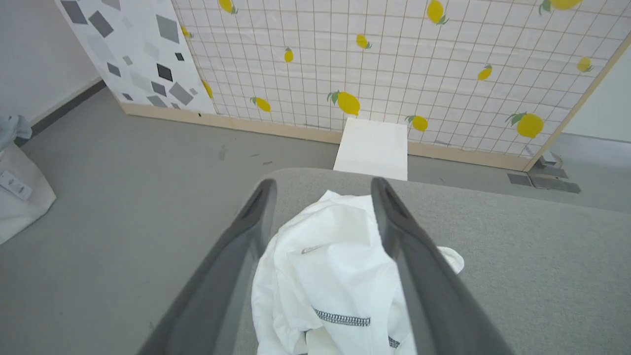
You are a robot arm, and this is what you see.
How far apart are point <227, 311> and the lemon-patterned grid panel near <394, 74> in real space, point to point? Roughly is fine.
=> 808 mm.
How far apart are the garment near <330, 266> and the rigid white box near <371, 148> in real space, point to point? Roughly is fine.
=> 598 mm.
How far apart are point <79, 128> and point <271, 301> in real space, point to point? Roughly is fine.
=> 1524 mm.
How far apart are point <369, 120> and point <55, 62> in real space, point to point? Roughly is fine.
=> 1584 mm.
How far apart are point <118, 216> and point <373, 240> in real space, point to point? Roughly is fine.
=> 973 mm.
